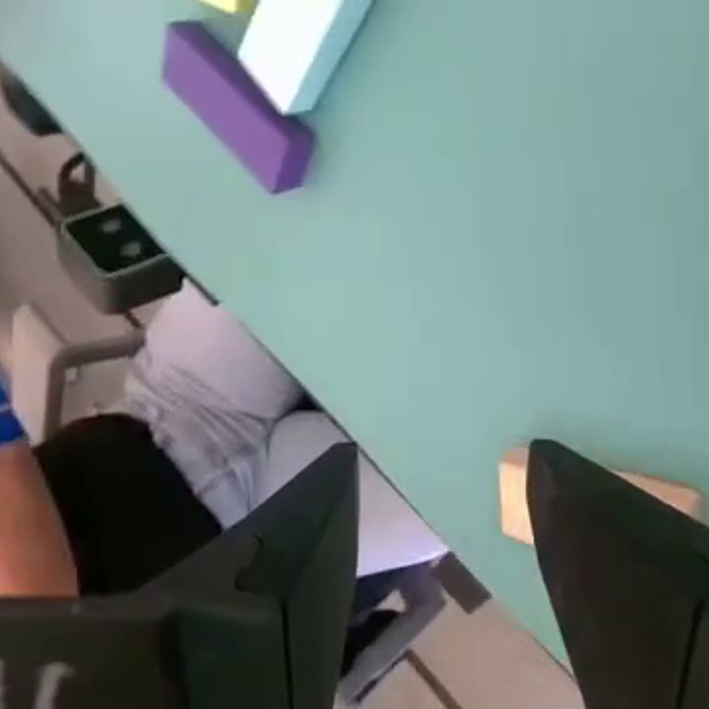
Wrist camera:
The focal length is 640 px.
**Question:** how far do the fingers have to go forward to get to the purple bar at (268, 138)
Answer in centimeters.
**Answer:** 14.9

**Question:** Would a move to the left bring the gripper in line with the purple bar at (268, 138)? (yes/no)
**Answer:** Yes.

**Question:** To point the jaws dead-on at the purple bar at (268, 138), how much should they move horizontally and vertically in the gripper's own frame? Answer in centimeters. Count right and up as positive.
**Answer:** (-5.1, 4.8)

